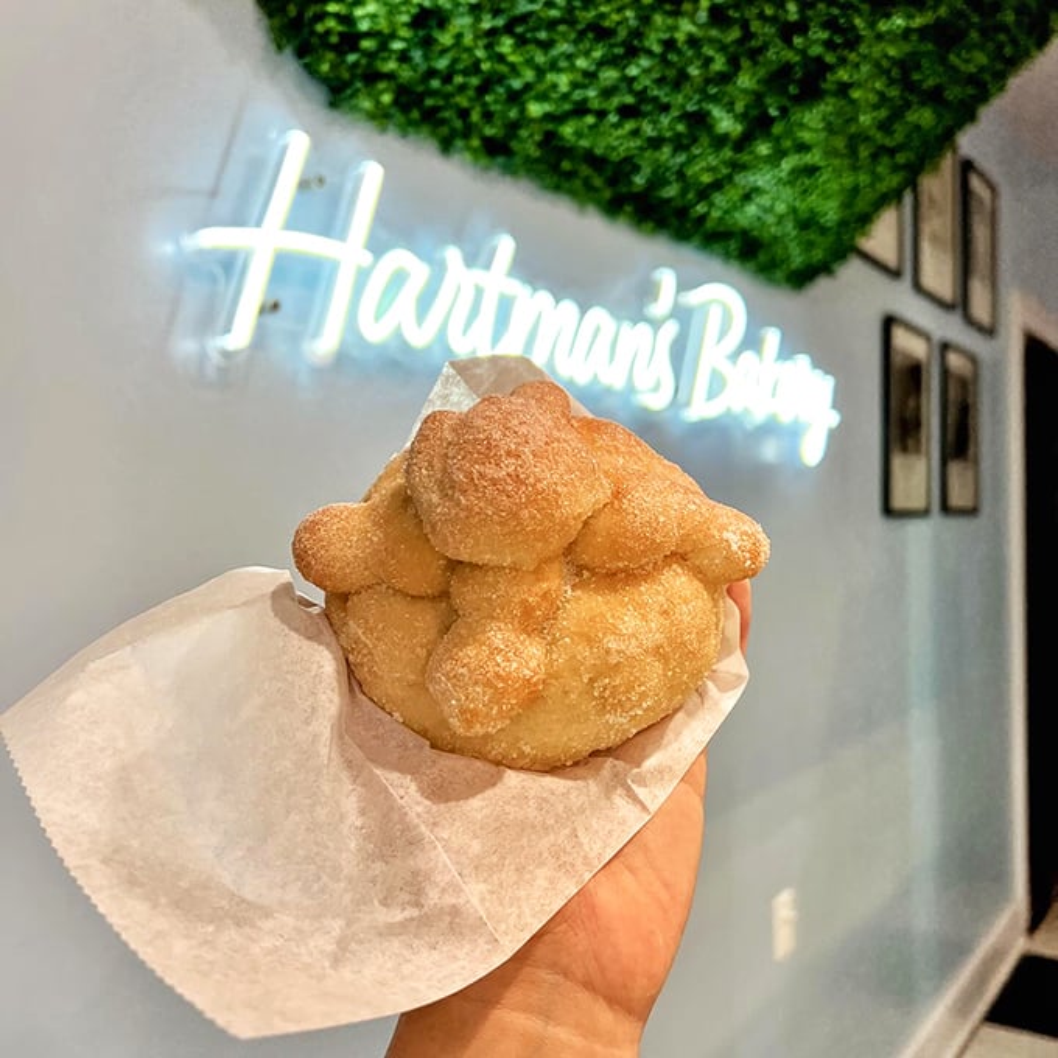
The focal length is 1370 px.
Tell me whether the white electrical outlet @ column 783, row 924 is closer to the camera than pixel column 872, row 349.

yes

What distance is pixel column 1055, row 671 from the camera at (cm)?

377 centimetres

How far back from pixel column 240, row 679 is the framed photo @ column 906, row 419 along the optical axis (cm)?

170 centimetres

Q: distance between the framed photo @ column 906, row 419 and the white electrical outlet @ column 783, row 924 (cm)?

104 centimetres

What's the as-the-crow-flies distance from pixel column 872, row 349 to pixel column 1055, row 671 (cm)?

164 centimetres

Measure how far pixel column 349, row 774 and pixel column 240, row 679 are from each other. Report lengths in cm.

11 centimetres

